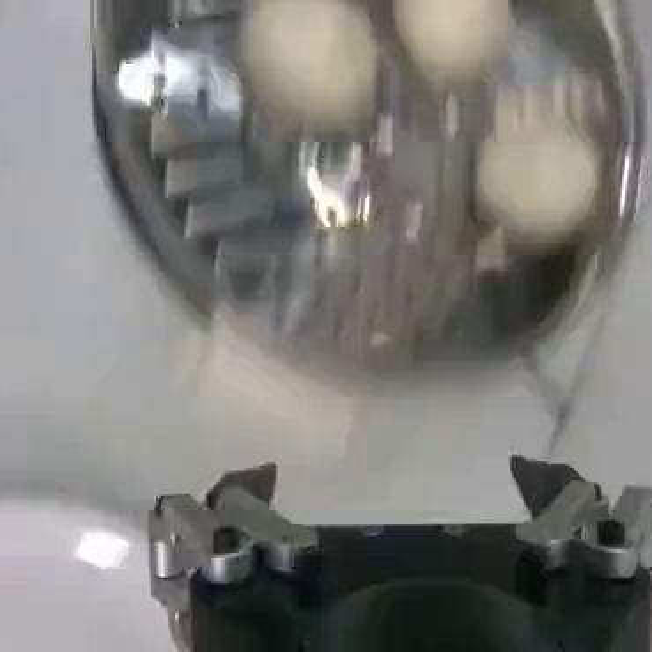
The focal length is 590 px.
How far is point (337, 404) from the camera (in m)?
0.500
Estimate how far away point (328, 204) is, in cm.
33.8
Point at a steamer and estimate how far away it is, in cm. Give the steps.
Pixel: (156, 195)
Edge pixels: (124, 204), (638, 204)
Size in pixels = 638 - 124 = 514 px
Actual size ~ 27.9 cm
Distance = focal length * actual size / size in pixels = 590 * 27.9 / 514 = 32.0 cm
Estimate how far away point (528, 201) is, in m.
0.348
